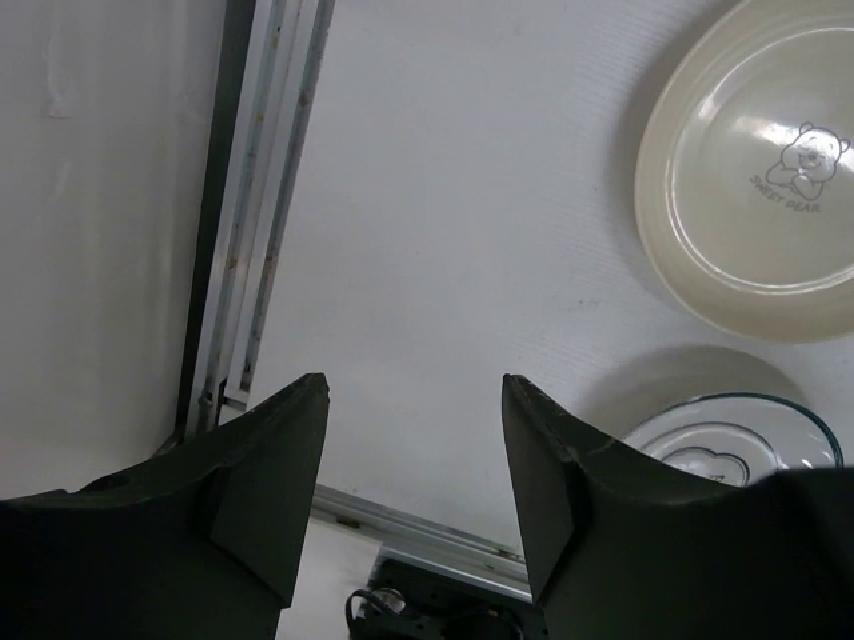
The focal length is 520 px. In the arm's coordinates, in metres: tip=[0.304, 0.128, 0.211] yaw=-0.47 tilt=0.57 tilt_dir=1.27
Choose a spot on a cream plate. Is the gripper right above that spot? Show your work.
Cream plate: pixel (745, 176)
Going straight down, the gripper lands at: (454, 255)
Error right in the image ≈ 0.163 m
Error up in the image ≈ 0.049 m
Image right, in the arm's axes = (cos(yaw), sin(yaw)) = (cos(-0.47), sin(-0.47)) = (0.892, -0.453)
Image up, in the arm's axes = (-sin(yaw), cos(yaw)) = (0.453, 0.892)
Move = error right × image right + error up × image up = 0.163 × (0.892, -0.453) + 0.049 × (0.453, 0.892) = (0.168, -0.030) m
New position = tip + move = (0.304, 0.128) + (0.168, -0.030) = (0.472, 0.098) m
Distance to move = √(0.168² + (-0.030)²) = 0.171 m
Lined up (within 0.02 m)? 0.171 ≥ 0.02, so no
